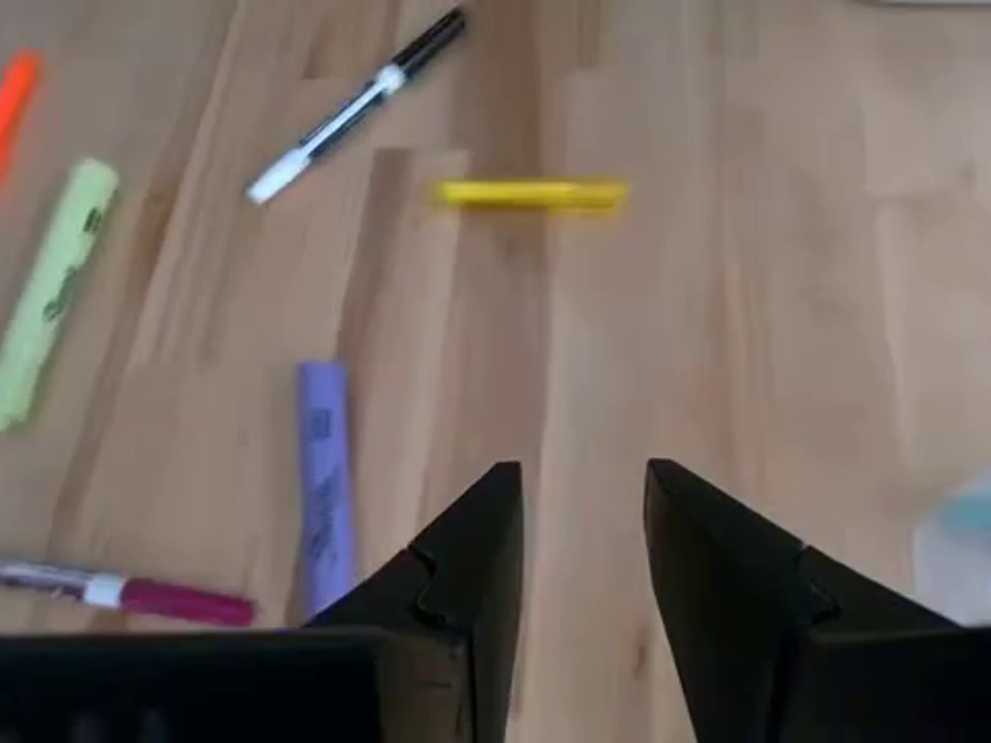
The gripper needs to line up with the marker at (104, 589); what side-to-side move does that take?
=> 162mm to the left
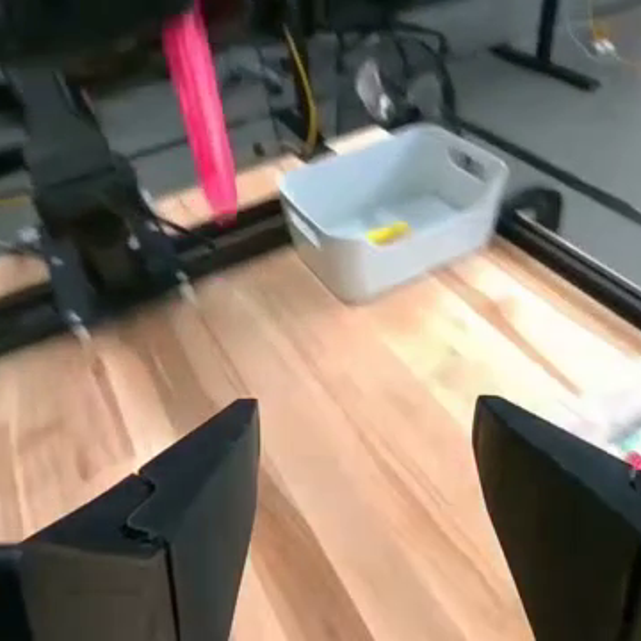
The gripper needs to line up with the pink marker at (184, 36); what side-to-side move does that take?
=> 51mm to the left
